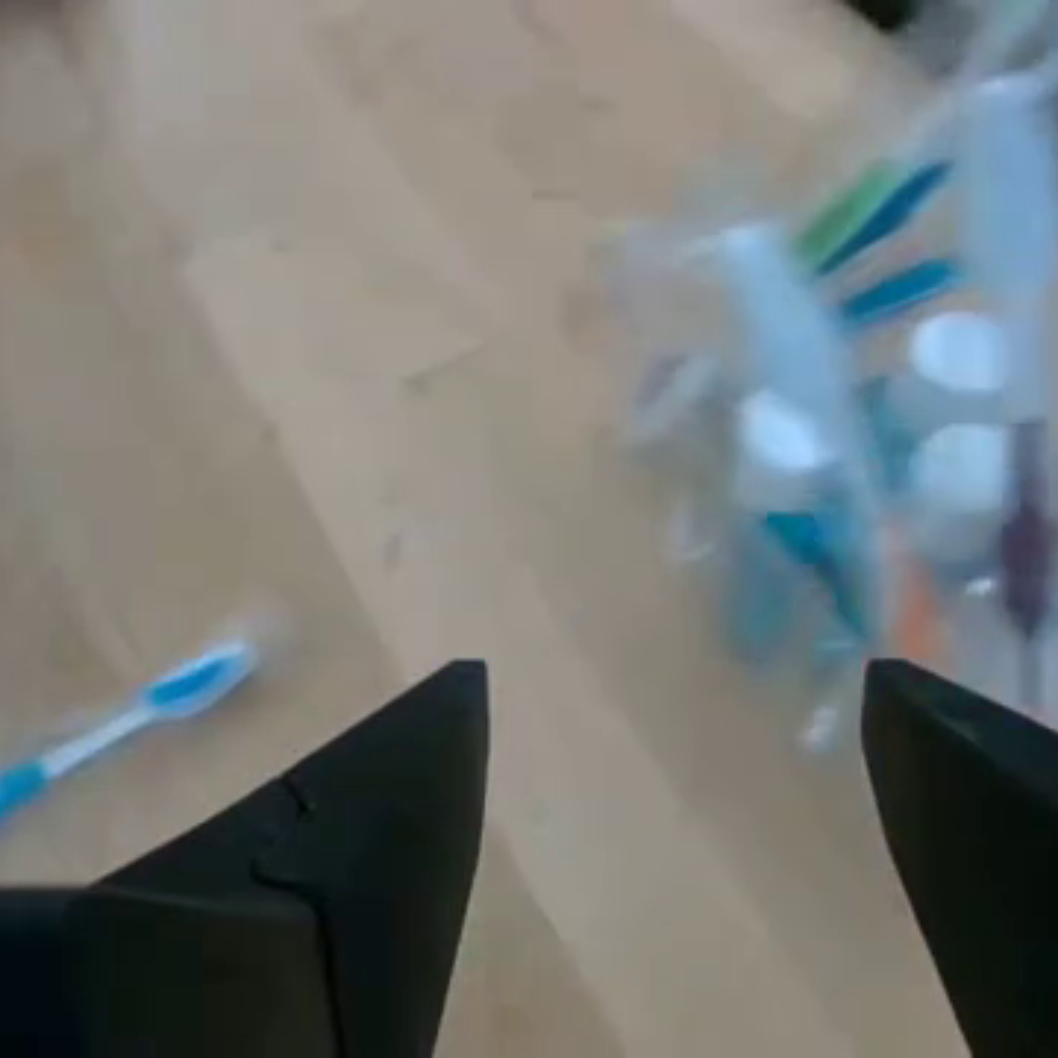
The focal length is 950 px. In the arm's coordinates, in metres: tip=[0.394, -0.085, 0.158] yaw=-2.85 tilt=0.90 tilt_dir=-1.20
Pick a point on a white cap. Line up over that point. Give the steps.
White cap: pixel (962, 465)
Spot straight below the gripper: (682, 913)
Gap right in the image ≈ 0.060 m
Gap up in the image ≈ 0.069 m
Image right, in the arm's axes = (cos(yaw), sin(yaw)) = (cos(-2.85), sin(-2.85)) = (-0.958, -0.287)
Image up, in the arm's axes = (-sin(yaw), cos(yaw)) = (0.287, -0.958)
Move = gap right · image right + gap up · image up = 0.060 · (-0.958, -0.287) + 0.069 · (0.287, -0.958) = (-0.038, -0.083) m
Target = tip + move = (0.394, -0.085) + (-0.038, -0.083) = (0.356, -0.168) m
Length of the move = √((-0.038)² + (-0.083)²) = 0.091 m
Lined up already (within 0.02 m)? 0.091 ≥ 0.02, so no
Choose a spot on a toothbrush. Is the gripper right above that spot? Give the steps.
Toothbrush: pixel (198, 686)
Spot straight below the gripper: (682, 913)
Gap right in the image ≈ -0.137 m
Gap up in the image ≈ 0.061 m
Image right, in the arm's axes = (cos(yaw), sin(yaw)) = (cos(-2.85), sin(-2.85)) = (-0.958, -0.287)
Image up, in the arm's axes = (-sin(yaw), cos(yaw)) = (0.287, -0.958)
Move = gap right · image right + gap up · image up = -0.137 · (-0.958, -0.287) + 0.061 · (0.287, -0.958) = (0.149, -0.019) m
Target = tip + move = (0.394, -0.085) + (0.149, -0.019) = (0.543, -0.104) m
Length of the move = √(0.149² + (-0.019)²) = 0.150 m
Lined up (within 0.02 m)? 0.150 ≥ 0.02, so no
